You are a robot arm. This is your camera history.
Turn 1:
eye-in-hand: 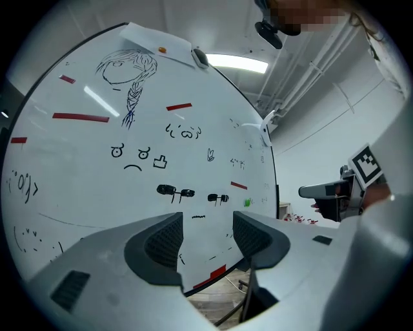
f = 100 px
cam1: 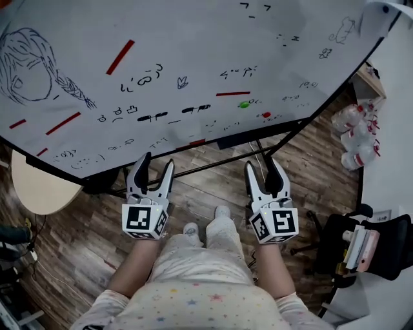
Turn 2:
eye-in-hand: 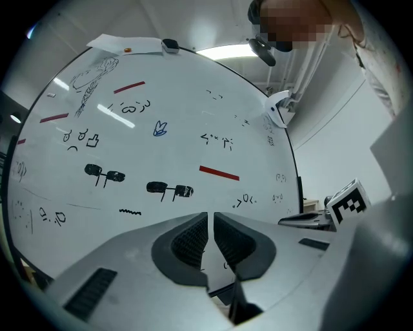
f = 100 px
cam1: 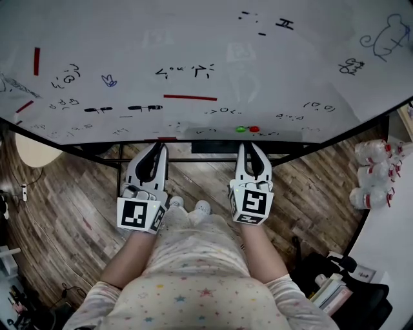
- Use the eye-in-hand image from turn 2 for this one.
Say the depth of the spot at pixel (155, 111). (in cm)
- 17.6 cm
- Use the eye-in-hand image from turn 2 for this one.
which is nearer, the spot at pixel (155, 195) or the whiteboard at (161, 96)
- the spot at pixel (155, 195)
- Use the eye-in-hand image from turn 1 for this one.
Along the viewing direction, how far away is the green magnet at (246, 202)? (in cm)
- 34.1 cm
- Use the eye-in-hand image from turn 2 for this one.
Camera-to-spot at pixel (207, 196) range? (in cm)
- 18.5 cm
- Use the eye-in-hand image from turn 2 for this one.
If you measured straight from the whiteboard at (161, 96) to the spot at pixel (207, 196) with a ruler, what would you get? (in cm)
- 24.9 cm
